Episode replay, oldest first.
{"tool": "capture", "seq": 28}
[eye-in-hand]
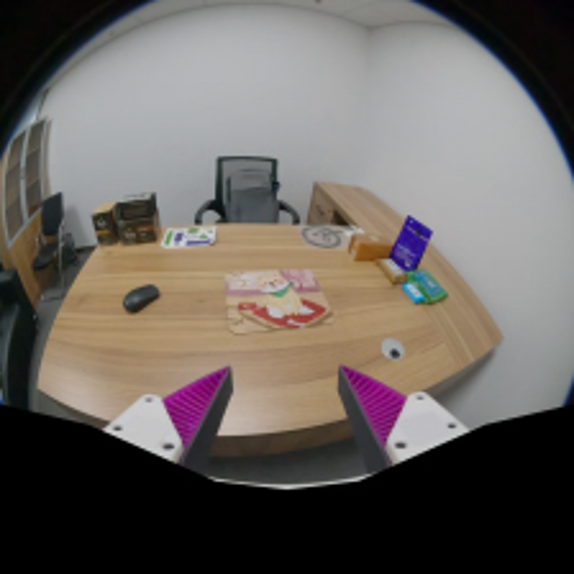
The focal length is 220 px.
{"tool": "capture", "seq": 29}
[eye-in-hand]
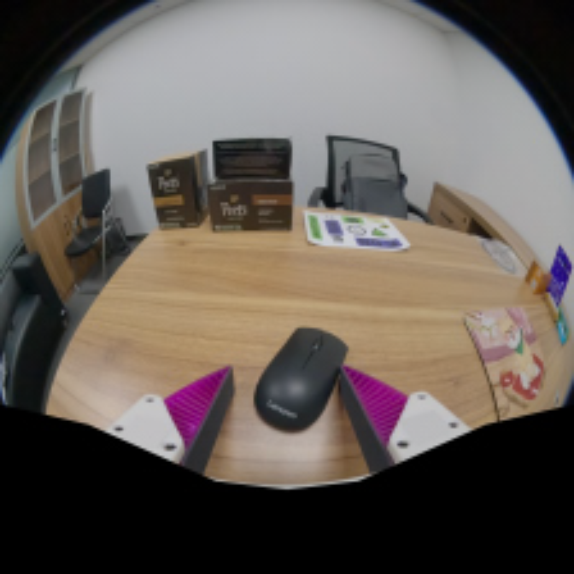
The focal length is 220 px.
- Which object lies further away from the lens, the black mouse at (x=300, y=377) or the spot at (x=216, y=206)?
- the spot at (x=216, y=206)
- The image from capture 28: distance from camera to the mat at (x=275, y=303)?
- roughly 55.9 centimetres
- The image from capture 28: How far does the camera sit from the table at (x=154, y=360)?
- roughly 38.5 centimetres
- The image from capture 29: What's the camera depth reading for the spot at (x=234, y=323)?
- roughly 24.2 centimetres
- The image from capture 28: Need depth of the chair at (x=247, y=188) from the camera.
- roughly 129.3 centimetres
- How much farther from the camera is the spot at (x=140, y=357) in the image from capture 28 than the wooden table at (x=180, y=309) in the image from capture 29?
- 12.5 centimetres
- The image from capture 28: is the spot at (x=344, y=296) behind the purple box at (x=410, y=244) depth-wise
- no
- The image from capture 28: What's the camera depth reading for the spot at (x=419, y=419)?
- roughly 7.6 centimetres
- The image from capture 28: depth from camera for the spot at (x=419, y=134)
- roughly 97.6 centimetres
